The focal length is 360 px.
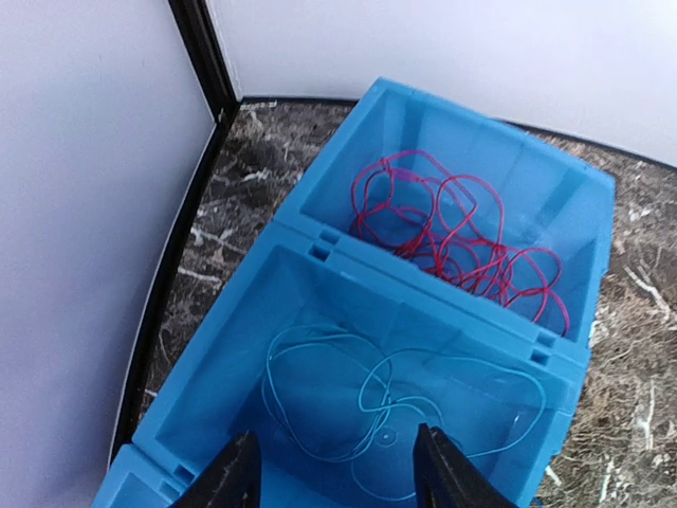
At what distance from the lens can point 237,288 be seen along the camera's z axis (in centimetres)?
19.7

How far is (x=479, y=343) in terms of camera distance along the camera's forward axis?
176 mm

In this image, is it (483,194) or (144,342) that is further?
(144,342)

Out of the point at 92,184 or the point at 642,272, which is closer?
the point at 92,184

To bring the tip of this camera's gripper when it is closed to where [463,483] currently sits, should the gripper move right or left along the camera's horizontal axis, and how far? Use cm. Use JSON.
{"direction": "right", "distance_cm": 2.6}

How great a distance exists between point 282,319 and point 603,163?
42.3 centimetres

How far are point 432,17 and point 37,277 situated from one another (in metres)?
0.431

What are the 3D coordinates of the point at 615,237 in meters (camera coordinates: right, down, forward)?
(0.314, -0.020, 0.313)

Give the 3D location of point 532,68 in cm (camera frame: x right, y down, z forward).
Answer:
(23.4, -21.5, 33.5)

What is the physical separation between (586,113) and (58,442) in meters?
0.676

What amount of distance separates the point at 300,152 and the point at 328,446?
0.287 m

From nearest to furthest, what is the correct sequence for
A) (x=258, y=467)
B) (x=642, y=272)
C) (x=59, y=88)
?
1. (x=258, y=467)
2. (x=59, y=88)
3. (x=642, y=272)

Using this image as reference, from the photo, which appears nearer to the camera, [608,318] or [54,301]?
[54,301]

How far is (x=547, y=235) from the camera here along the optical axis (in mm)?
289

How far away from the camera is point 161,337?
0.299 m

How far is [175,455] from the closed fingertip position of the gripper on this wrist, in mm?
116

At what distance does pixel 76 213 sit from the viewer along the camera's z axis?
9.67 inches

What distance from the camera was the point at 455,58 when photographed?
353 millimetres

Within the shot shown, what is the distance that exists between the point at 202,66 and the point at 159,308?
0.289 m

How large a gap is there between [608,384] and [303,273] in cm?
29.5

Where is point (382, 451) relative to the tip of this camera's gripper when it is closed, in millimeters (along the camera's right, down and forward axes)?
(38, 96, 156)

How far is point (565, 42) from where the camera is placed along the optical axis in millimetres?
291

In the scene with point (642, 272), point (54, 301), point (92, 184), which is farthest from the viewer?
point (642, 272)

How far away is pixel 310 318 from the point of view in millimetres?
292

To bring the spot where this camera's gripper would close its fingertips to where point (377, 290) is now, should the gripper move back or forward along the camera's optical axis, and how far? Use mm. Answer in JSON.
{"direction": "forward", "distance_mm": 96}

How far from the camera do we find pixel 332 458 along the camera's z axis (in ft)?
0.811

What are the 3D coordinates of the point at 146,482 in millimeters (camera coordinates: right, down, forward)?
(-94, 117, 146)
